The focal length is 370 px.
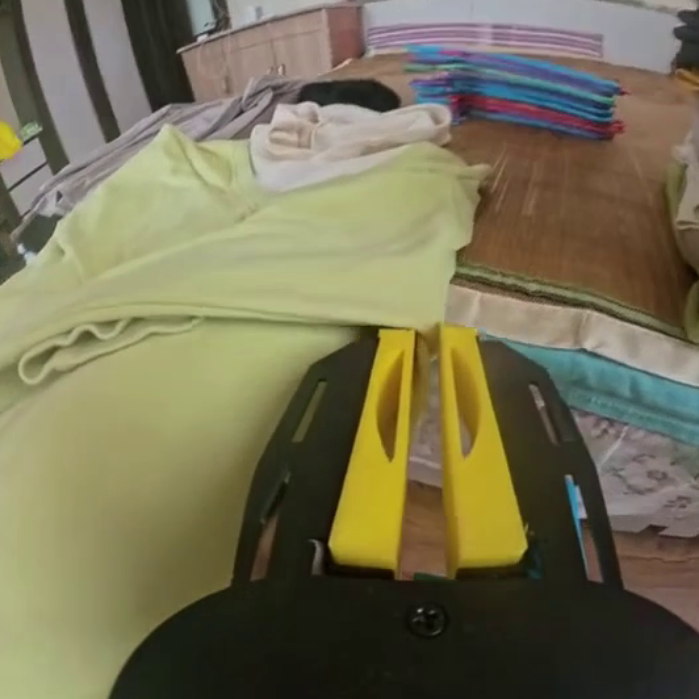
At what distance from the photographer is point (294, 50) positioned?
1.637 meters

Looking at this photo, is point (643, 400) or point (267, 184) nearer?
point (643, 400)

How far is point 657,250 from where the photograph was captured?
0.249 metres

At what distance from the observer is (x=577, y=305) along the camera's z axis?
0.227 m

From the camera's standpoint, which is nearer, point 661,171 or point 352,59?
point 661,171

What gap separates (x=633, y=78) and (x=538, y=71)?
1.206 meters

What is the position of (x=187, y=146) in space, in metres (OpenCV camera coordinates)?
(-0.270, -0.310, 0.510)

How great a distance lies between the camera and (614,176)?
0.352 m

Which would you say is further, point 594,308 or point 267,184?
point 267,184

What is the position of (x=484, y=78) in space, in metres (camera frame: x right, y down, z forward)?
(0.205, -0.455, 0.483)

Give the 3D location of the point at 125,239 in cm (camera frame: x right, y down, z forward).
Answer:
(-27.4, -12.4, 39.6)

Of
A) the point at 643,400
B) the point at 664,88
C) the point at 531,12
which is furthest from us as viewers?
the point at 531,12

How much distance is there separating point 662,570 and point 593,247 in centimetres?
67.1

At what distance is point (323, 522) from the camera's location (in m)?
0.067

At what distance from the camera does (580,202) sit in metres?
0.316

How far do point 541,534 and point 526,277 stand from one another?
236 millimetres

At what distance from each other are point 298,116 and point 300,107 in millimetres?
21

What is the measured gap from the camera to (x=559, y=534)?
0.182 ft

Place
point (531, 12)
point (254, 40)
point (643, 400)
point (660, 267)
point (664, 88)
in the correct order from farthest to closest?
point (254, 40) > point (531, 12) > point (664, 88) > point (660, 267) > point (643, 400)

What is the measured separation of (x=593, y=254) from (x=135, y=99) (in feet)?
12.052

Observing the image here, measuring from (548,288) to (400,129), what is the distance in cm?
33.1

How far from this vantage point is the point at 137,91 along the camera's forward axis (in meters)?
2.466

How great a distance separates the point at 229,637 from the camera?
46 mm
